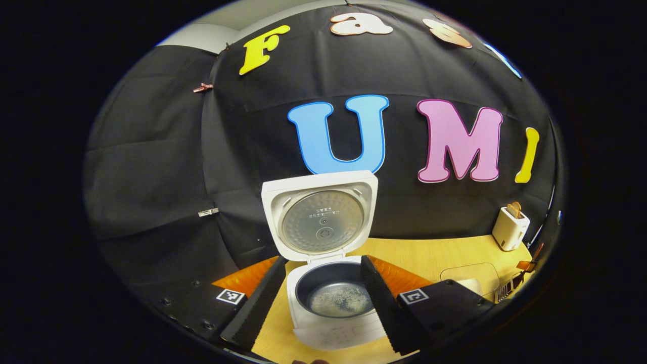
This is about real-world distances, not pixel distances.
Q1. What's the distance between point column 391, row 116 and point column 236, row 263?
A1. 108.5 cm

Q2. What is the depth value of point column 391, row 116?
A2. 42.8 cm

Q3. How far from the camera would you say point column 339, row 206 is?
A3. 35.6 cm

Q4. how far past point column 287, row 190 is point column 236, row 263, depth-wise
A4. 44.6 cm

